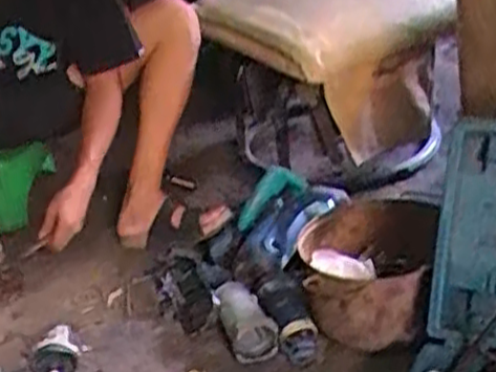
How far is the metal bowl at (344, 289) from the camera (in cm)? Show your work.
Edge pixels: (367, 199), (368, 352)
Real size ≈ 21.3 cm
Size in pixels = √((368 − 367)² + (352 − 199)²) = 153 px
Focal length ≈ 800 px
Depth = focal length × real size ÷ size in pixels = 800 × 21.3 ÷ 153 = 111.4 cm
